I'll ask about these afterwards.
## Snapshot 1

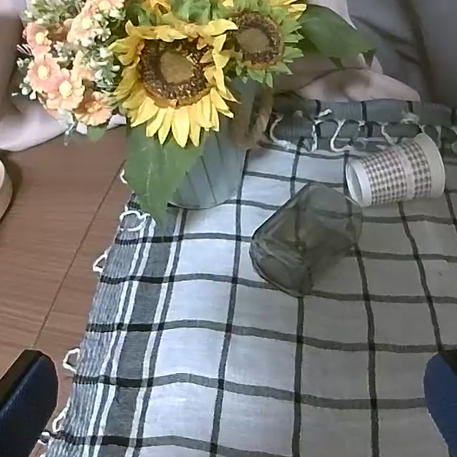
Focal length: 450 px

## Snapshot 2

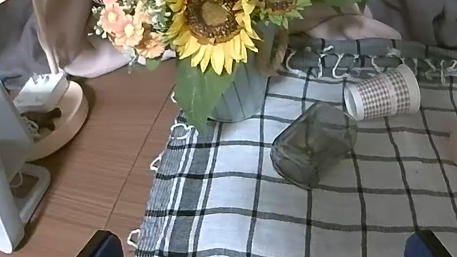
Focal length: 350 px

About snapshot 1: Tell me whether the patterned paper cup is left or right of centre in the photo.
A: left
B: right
B: right

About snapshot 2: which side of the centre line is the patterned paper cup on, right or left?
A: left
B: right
B: right

